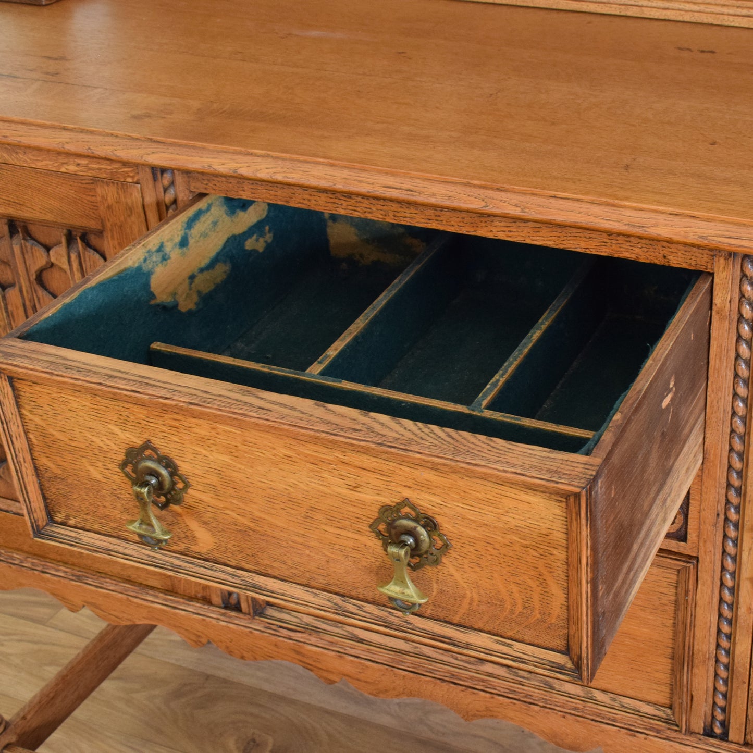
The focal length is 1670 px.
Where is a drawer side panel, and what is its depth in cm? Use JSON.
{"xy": [647, 466], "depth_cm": 121.3}
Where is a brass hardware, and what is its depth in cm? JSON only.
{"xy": [407, 551], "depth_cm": 121.7}
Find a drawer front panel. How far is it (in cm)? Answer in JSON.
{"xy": [308, 507], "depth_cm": 124.7}
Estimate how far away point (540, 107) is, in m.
1.435
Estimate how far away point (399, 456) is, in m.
1.174
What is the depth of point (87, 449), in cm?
131.3
